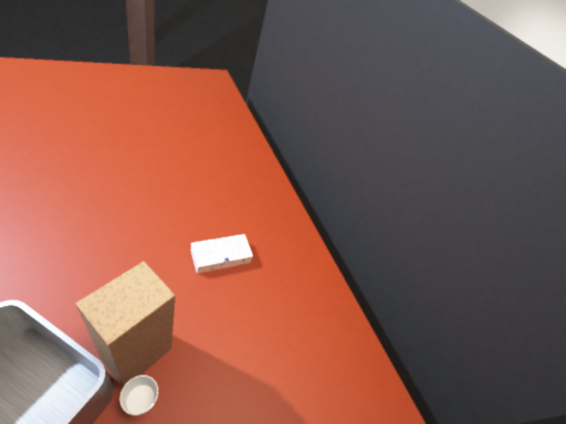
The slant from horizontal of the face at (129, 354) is 90 degrees.
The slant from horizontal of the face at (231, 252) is 0 degrees.
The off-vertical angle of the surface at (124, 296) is 90 degrees.
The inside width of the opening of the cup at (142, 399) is 4.4 cm.
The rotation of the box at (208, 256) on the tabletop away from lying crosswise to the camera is 22 degrees.
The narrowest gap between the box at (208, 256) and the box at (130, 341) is 11.4 cm.
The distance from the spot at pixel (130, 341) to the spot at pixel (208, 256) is 25.0 cm.
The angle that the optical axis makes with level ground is 47 degrees.
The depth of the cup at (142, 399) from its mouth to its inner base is 3.4 cm.
